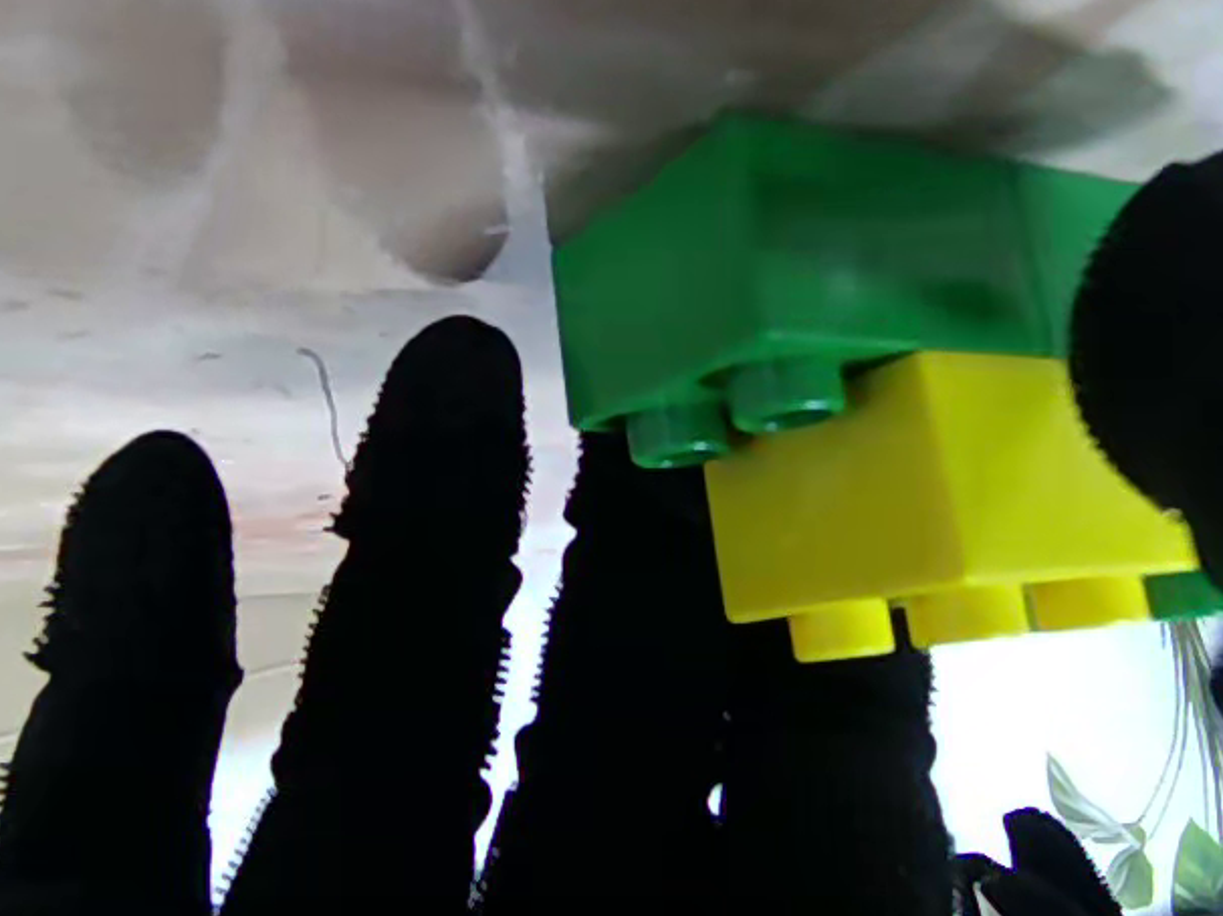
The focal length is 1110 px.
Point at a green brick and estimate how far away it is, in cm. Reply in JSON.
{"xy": [816, 251], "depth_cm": 8.7}
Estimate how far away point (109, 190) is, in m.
0.096
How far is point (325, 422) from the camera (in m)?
0.191
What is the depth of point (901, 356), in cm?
8.9
